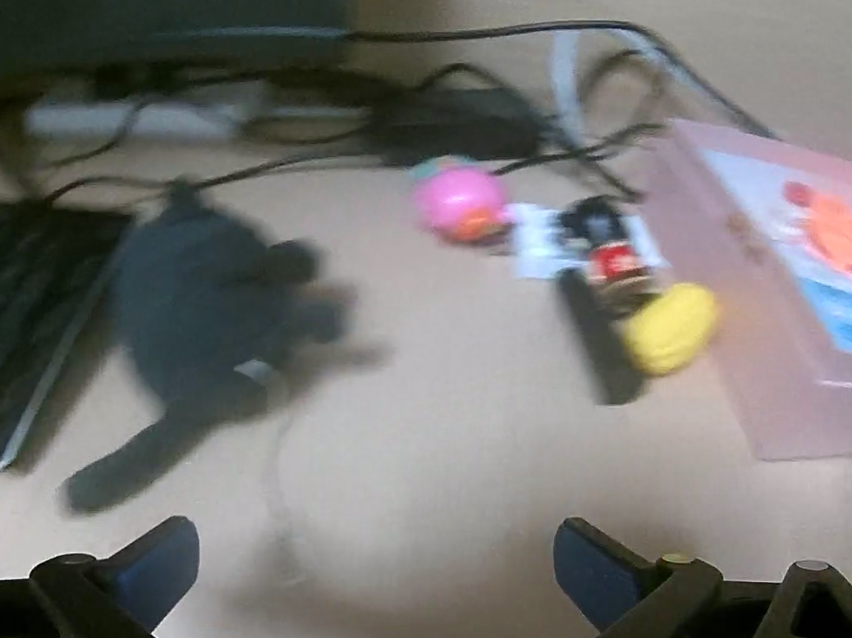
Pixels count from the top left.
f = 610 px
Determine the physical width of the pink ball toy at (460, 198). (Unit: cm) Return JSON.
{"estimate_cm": 4.5}
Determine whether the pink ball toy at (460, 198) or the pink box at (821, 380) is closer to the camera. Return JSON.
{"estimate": "pink box"}
